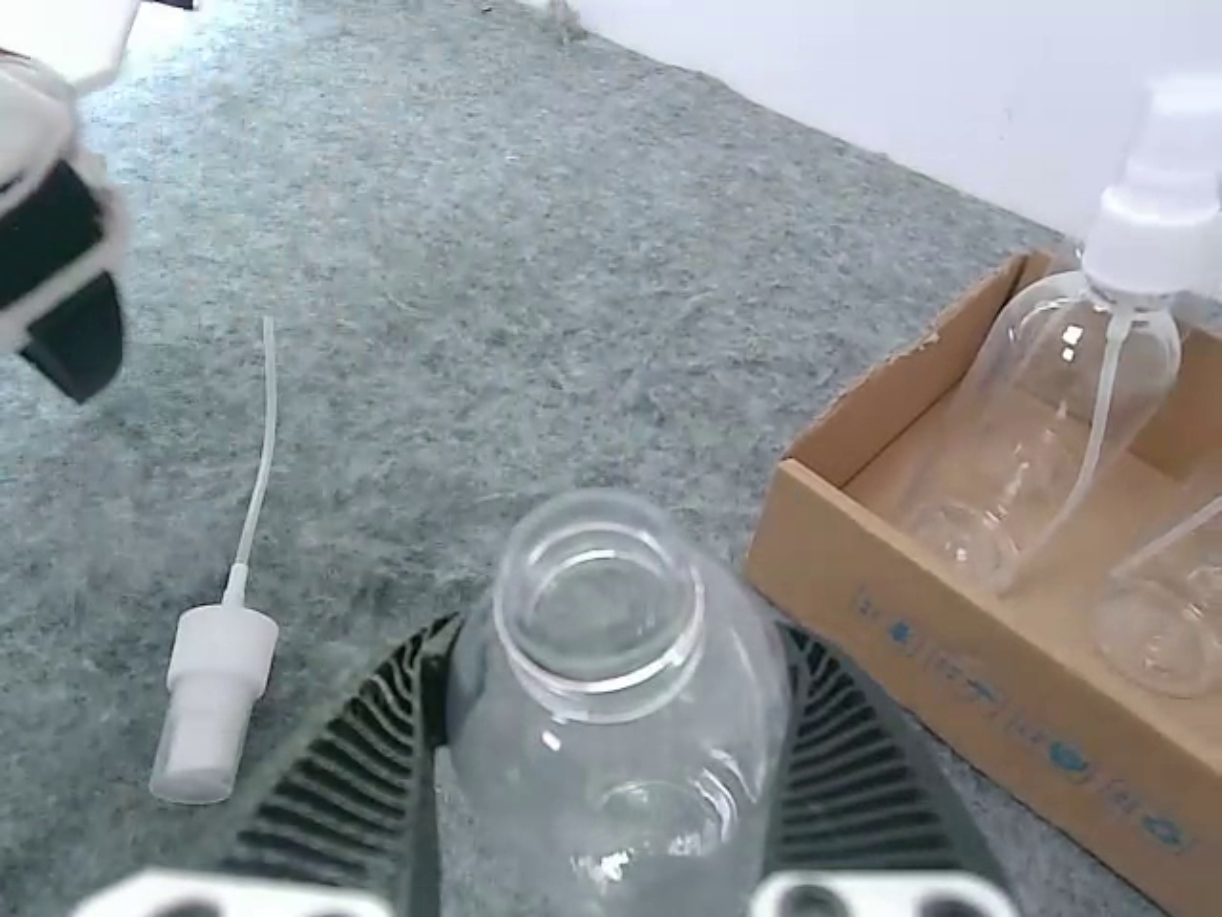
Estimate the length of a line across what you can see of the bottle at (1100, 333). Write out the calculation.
Actual span ≈ 3.9 cm
Opposite edges: (1031, 285), (1172, 383)
Span in the image = √((1172 − 1031)² + (383 − 285)²) = 172 px
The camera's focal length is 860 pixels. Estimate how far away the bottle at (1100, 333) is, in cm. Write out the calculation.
Distance from the camera = focal length × actual span / span in the image = 860 × 3.9 / 172 = 19.5 cm
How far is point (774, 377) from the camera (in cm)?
32.5
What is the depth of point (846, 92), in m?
0.452
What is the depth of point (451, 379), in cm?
30.5
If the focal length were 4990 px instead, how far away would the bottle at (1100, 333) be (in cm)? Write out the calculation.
Distance from the camera = focal length × actual span / span in the image = 4990 × 3.9 / 172 = 113.1 cm
